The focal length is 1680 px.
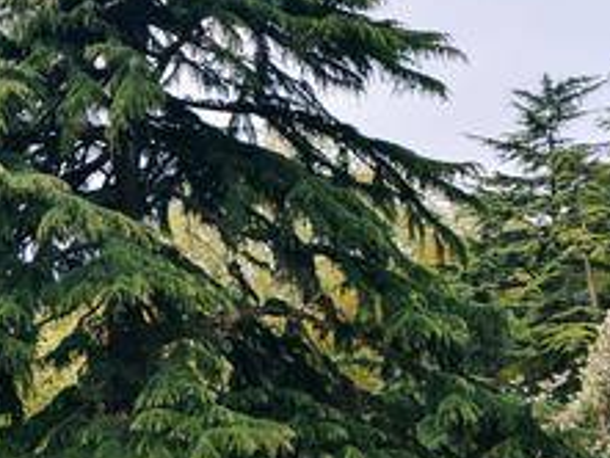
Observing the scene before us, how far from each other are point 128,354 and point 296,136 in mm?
5205

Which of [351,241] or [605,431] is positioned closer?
[351,241]

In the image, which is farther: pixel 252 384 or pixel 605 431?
pixel 605 431

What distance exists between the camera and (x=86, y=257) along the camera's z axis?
26.8m

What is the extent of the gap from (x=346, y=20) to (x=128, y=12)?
3.91 m

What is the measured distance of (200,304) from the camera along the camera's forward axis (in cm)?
2525

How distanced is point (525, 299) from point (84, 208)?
24.5m

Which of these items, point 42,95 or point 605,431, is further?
point 605,431

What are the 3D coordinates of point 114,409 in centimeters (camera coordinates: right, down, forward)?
(-307, 291, 2704)

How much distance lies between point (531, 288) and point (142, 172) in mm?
19257

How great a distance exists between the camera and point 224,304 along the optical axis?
25778 millimetres

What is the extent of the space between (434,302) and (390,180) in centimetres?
281

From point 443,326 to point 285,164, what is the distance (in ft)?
13.3

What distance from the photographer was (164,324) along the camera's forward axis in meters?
27.1

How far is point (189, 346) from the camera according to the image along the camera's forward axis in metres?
25.3

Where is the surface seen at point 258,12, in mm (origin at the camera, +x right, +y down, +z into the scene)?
(-775, -3561, 27697)

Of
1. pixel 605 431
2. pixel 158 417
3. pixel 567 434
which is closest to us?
pixel 158 417

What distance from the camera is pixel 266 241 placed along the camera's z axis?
28.5 meters

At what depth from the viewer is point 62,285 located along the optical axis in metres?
25.3

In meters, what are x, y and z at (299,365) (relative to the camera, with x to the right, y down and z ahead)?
(-0.10, 2.39, 29.53)

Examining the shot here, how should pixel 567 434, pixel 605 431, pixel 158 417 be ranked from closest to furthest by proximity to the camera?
pixel 158 417, pixel 567 434, pixel 605 431

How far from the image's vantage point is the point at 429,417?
2763 cm

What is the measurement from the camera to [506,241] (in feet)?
163
